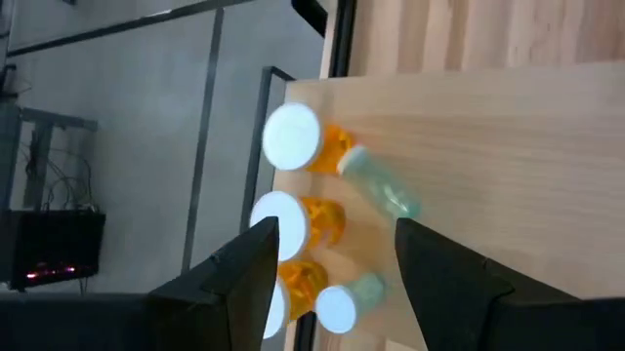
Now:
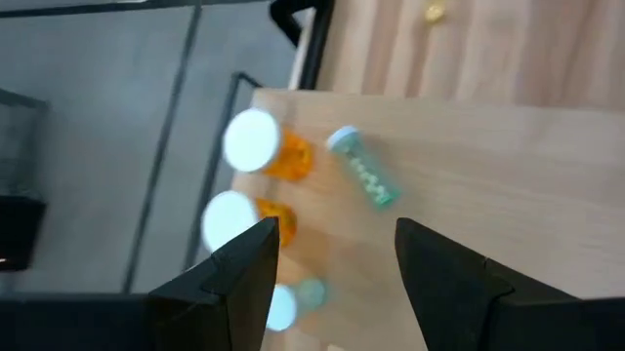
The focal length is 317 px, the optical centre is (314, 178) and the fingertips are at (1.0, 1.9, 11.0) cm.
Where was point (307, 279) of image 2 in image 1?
[363, 275]
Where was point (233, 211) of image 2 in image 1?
[281, 211]
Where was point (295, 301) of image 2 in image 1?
[353, 299]
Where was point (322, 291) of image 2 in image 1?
[380, 287]
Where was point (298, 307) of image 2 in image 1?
[357, 305]
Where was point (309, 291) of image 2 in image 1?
[366, 287]
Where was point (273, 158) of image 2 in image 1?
[316, 153]
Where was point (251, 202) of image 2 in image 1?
[297, 200]
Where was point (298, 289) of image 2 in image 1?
[354, 286]
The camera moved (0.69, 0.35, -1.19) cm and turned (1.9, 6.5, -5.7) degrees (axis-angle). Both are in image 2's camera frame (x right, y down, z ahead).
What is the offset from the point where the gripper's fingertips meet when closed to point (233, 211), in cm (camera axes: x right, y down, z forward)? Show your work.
Match in image 1: (281, 211)
Lens distortion: small
Corrected for the turn = (281, 211) rotated by (-1.9, -6.5, 5.7) degrees = (240, 217)
Shift in x = 240 − 233 = 7 px, too small to triangulate
Depth ≈ 20.8 cm
Right of the camera = (x − centre x) × depth / focal length = (233 − 314) × 20.8 / 317 = -5.3 cm
Down from the camera = (y − centre y) × depth / focal length = (211 − 178) × 20.8 / 317 = 2.2 cm
From the fingertips = (right, down, depth) − fingertips = (-5.3, 2.2, 20.8) − (1.0, 1.9, 11.0) = (-6.3, 0.3, 9.8) cm
Would closing now pinch that exact spot? no
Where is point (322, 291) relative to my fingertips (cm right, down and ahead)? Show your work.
Match in image 1: (380, 287)
Lens distortion: small
Corrected for the turn = (380, 287) rotated by (-1.9, -6.5, 5.7) degrees = (332, 301)
Shift in x = 332 − 322 = 10 px
Pixels from centre = 332 − 314 = 18 px
Depth = (focal length × move right − pixels from centre × move ahead) / shift = (317 × 0.69 − 18 × (-1.19)) / 10 = (218.73 − (-21.42)) / 10 = 240.15 / 10 = 24.0 cm
Right of the camera = (x − centre x) × depth / focal length = (322 − 314) × 24.0 / 317 = 0.6 cm
Down from the camera = (y − centre y) × depth / focal length = (291 − 178) × 24.0 / 317 = 8.6 cm
From the fingertips = (right, down, depth) − fingertips = (0.6, 8.6, 24.0) − (1.0, 1.9, 11.0) = (-0.4, 6.7, 13.0) cm
Would closing now pinch that exact spot? no
